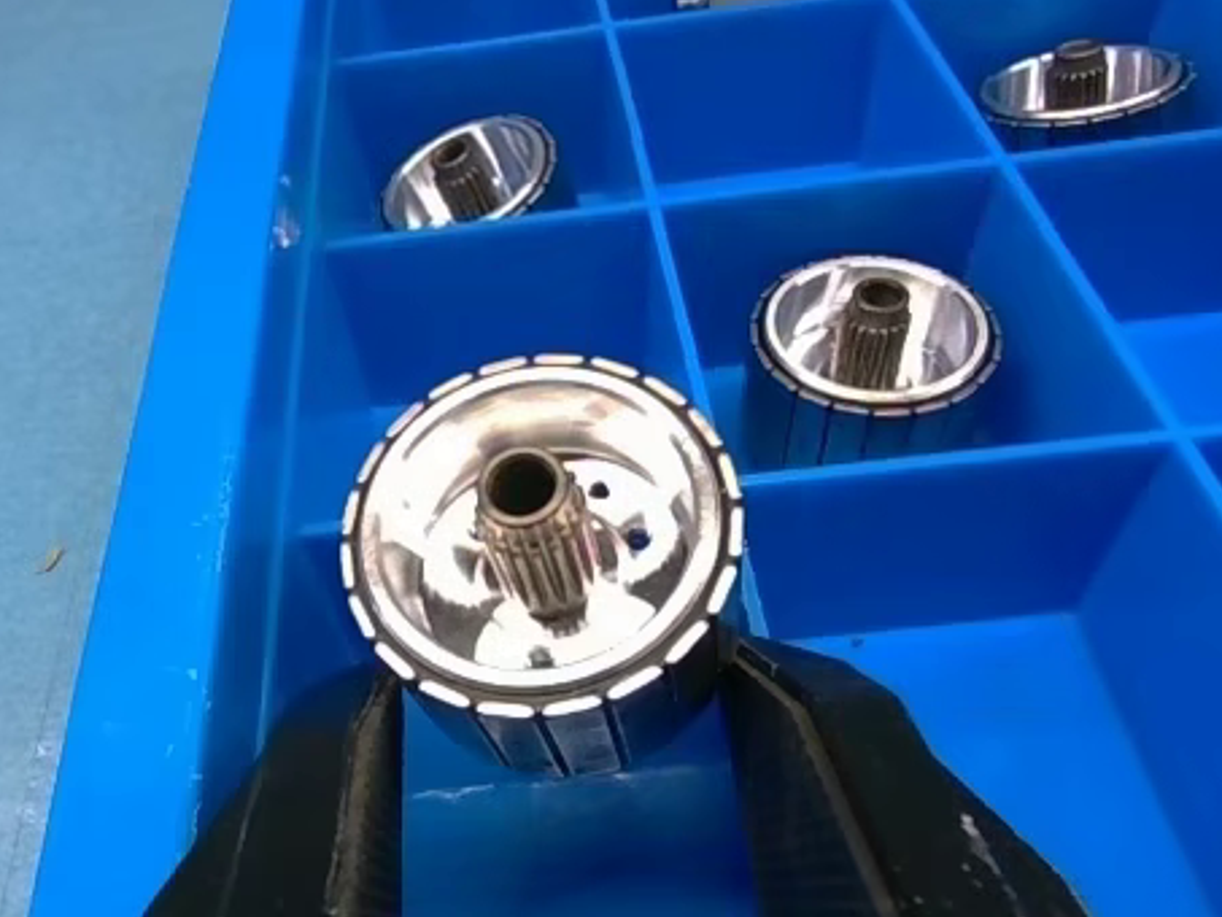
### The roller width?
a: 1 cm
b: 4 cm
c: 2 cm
b

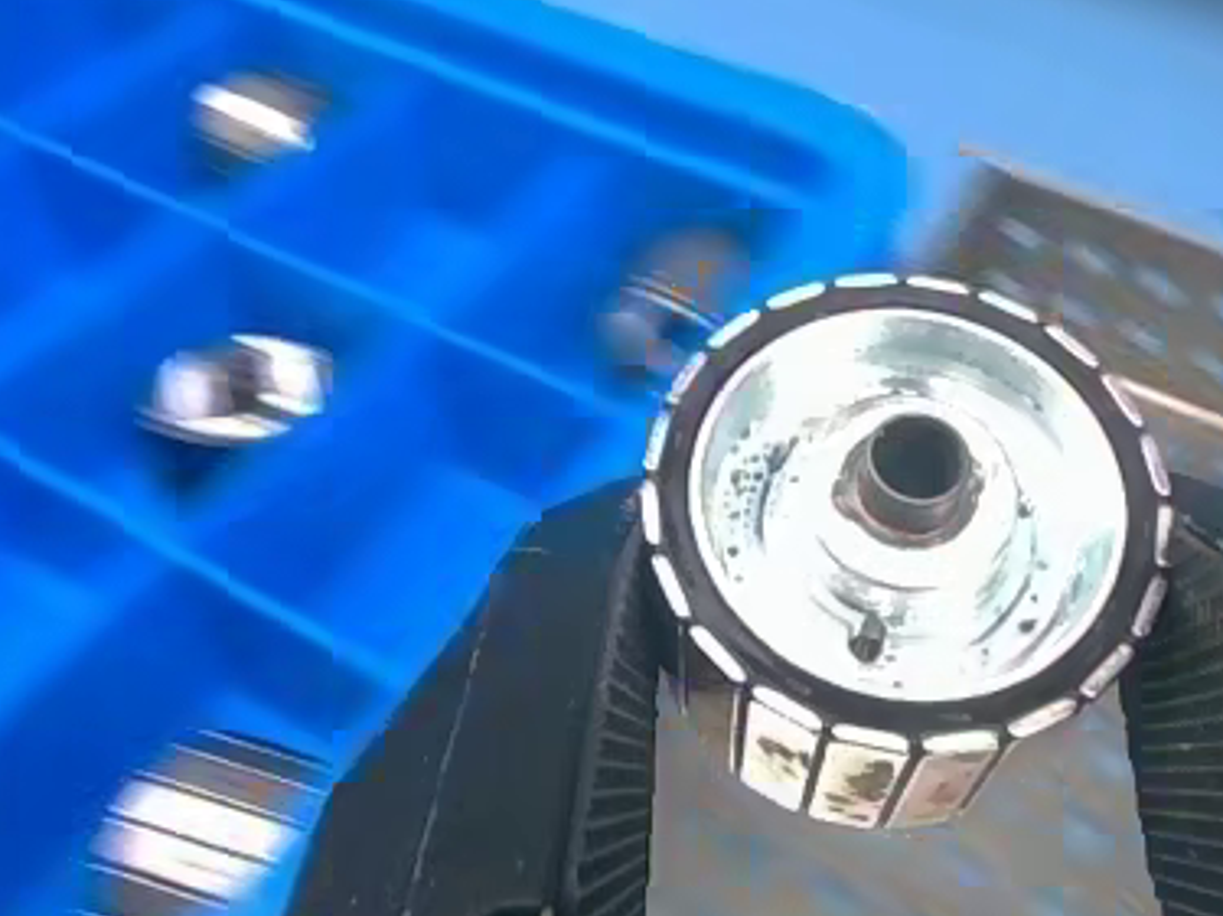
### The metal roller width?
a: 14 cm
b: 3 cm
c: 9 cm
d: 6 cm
b

